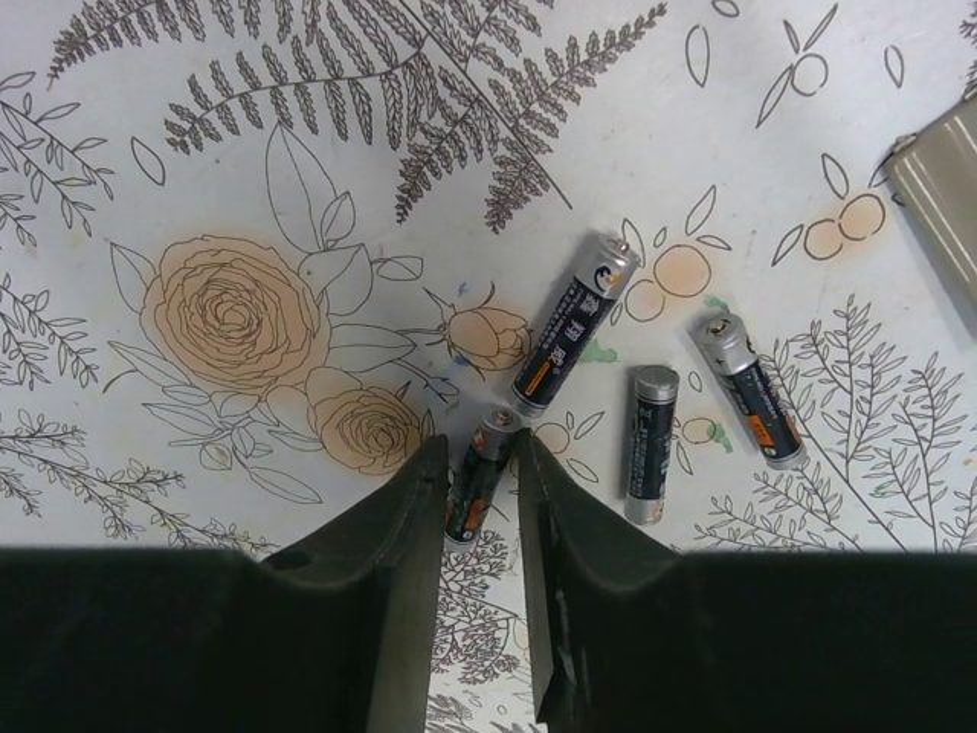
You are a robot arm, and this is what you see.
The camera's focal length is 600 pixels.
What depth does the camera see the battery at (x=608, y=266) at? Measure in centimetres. 11.7 cm
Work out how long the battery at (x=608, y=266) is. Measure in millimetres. 43 mm
